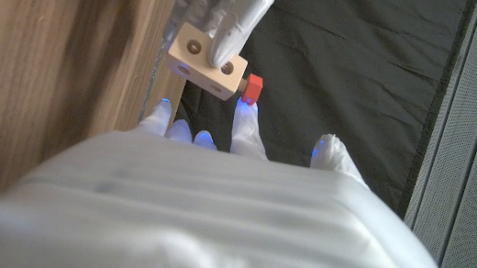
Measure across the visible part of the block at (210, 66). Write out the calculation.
True size ≈ 5.1 cm
Edge pixels: (172, 42), (239, 85)
Size in the image = √((239 − 172)² + (85 − 42)²) = 80 px
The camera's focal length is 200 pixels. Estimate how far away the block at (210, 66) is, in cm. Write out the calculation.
Distance = focal length × true size / size in the image = 200 × 5.1 / 80 = 12.7 cm
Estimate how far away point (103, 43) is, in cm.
22.2
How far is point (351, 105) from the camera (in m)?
0.667
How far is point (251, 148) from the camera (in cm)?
11.4
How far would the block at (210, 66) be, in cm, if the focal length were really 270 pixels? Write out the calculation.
Distance = focal length × true size / size in the image = 270 × 5.1 / 80 = 17.2 cm
